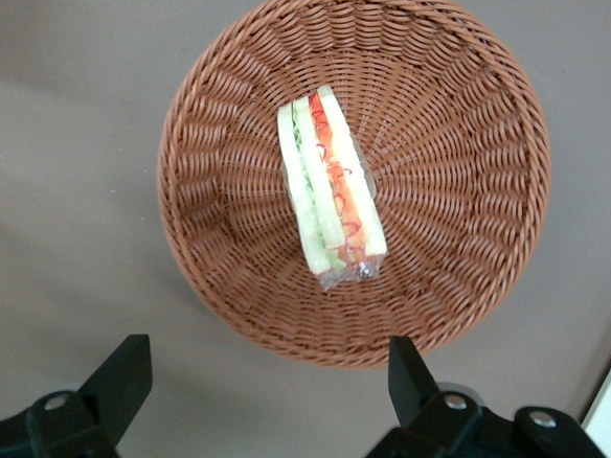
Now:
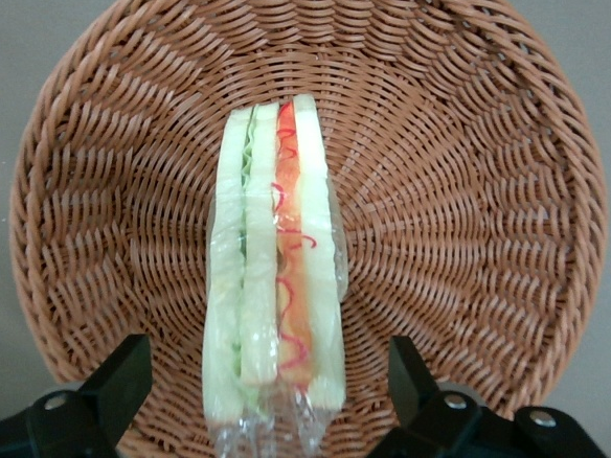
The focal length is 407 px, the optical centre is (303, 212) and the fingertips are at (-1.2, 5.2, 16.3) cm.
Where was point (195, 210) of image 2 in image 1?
[267, 181]
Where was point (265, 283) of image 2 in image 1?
[327, 199]
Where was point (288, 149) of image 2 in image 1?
[321, 122]
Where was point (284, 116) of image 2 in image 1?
[313, 103]
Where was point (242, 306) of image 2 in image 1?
[317, 213]
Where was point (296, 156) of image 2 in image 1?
[327, 125]
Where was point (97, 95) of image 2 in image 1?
[195, 118]
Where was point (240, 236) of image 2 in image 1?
[305, 178]
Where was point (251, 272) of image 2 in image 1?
[317, 194]
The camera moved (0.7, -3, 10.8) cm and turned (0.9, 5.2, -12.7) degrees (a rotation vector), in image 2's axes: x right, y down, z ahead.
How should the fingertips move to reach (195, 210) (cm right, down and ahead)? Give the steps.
Same point in image 1: (267, 181)
Lens distortion: small
Corrected for the turn = (267, 181) rotated by (-0.9, -5.2, 12.7) degrees = (237, 176)
Parallax in x = 237 - 195 = 42 px
Pixels from centre = 237 - 303 = -66 px
Depth = (focal length × move right - pixels from centre × move ahead) / parallax = (407 × 0.7 - (-66) × 10.8) / 42 = (284.9 - (-712.8)) / 42 = 997.7 / 42 = 23.8 cm
Right of the camera = (x - centre x) × depth / focal length = (195 - 303) × 23.8 / 407 = -6.3 cm
Down from the camera = (y - centre y) × depth / focal length = (210 - 212) × 23.8 / 407 = -0.1 cm
From the fingertips = (right, down, depth) - fingertips = (-6.3, -0.1, 23.8) - (-1.2, 5.2, 16.3) = (-5.1, -5.3, 7.5) cm
Would closing now pinch that exact spot? no
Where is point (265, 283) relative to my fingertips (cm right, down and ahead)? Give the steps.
Same point in image 1: (327, 199)
Lens distortion: small
Corrected for the turn = (327, 199) rotated by (-0.9, -5.2, 12.7) degrees = (292, 207)
Parallax in y = 207 - 283 = -76 px
Pixels from centre = 207 - 212 = -5 px
Depth = (focal length × move down - pixels from centre × move ahead) / parallax = (407 × (-3) - (-5) × 10.8) / (-76) = (-1221 - (-54)) / (-76) = -1167 / (-76) = 15.4 cm
Right of the camera = (x - centre x) × depth / focal length = (265 - 303) × 15.4 / 407 = -1.4 cm
Down from the camera = (y - centre y) × depth / focal length = (283 - 212) × 15.4 / 407 = 2.7 cm
From the fingertips = (right, down, depth) - fingertips = (-1.4, 2.7, 15.4) - (-1.2, 5.2, 16.3) = (-0.2, -2.5, -0.9) cm
Would closing now pinch that exact spot? no
